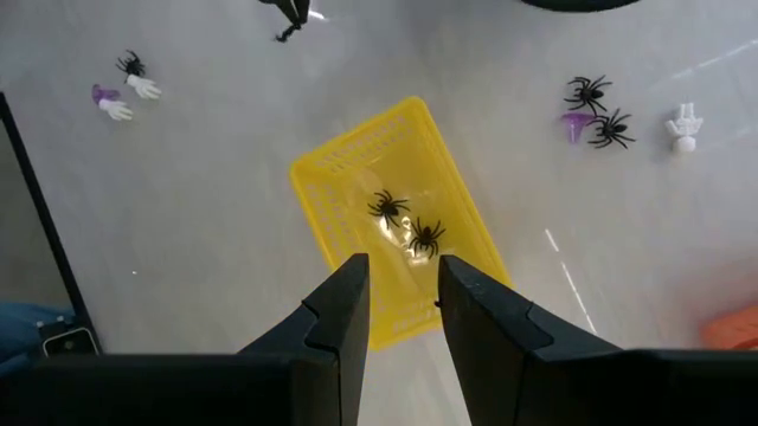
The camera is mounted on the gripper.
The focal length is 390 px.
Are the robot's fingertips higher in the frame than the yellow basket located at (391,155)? no
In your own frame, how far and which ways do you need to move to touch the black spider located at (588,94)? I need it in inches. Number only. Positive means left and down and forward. (-6, -1, +8)
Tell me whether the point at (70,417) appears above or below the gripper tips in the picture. below
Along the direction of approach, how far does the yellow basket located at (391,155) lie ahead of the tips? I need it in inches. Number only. 9
